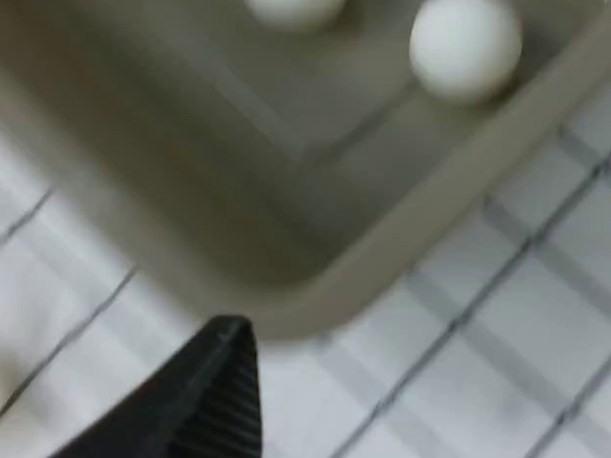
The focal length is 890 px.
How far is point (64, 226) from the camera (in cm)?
32.6
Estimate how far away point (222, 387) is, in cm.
10.0
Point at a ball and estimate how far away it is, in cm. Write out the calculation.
Position in the image: (466, 30)
Endpoints: (415, 21), (517, 62)
Span in the image = √((517 - 415)² + (62 - 21)²) = 110 px
Physical span ≈ 3.8 cm
Depth = focal length × physical span / span in the image = 890 × 3.8 / 110 = 30.7 cm
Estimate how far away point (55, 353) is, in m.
0.310
